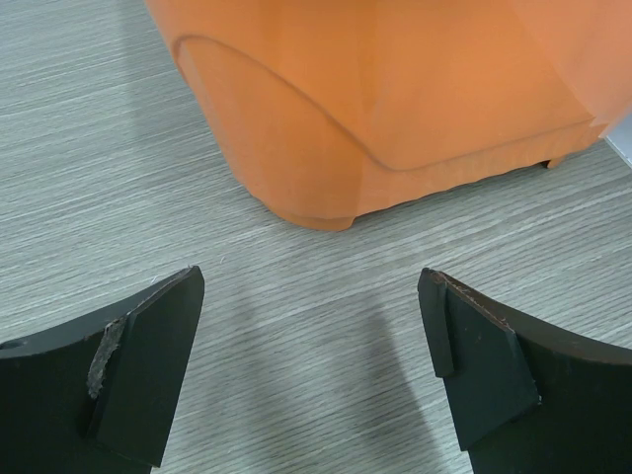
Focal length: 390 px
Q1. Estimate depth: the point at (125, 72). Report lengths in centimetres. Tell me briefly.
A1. The camera is separated from the point at (125, 72) by 30.0 centimetres.

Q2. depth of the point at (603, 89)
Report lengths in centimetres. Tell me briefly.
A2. The camera is separated from the point at (603, 89) by 16.3 centimetres.

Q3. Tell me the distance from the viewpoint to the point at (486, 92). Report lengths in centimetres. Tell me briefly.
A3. From where the picture was taken, the point at (486, 92) is about 13.6 centimetres away.

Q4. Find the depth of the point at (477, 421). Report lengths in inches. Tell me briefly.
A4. The point at (477, 421) sits 4.0 inches from the camera.

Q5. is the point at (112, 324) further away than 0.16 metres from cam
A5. no

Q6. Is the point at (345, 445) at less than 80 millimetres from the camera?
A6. no

